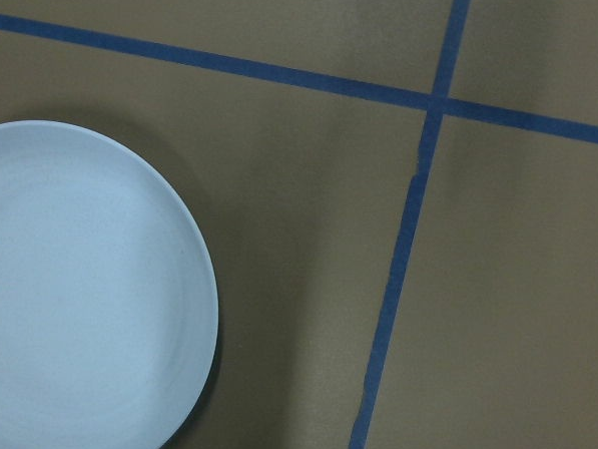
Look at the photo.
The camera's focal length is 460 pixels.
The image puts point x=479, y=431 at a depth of 29.0 cm.
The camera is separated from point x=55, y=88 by 30.3 cm.
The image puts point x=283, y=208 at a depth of 29.3 cm.
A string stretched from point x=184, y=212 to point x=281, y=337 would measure 10.1 cm.
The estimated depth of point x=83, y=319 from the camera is 30.4 cm.
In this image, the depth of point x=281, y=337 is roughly 29.8 cm.
